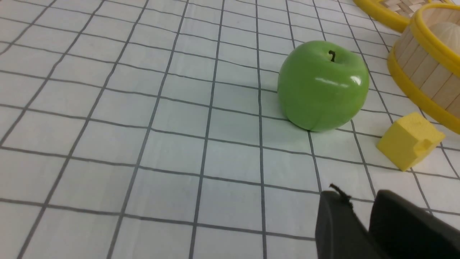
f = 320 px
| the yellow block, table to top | 36 millimeters |
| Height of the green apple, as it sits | 71 millimeters |
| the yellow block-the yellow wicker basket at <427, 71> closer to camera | The yellow block |
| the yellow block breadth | 48 millimeters |
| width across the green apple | 78 millimeters |
